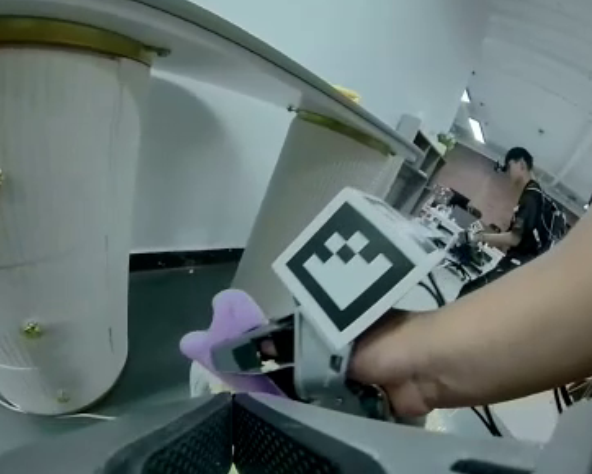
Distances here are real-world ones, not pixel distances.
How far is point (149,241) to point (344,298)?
around 93.1 centimetres
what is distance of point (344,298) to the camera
around 12.9 centimetres
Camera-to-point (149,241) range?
around 84.9 centimetres
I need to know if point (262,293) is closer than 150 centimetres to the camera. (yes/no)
yes
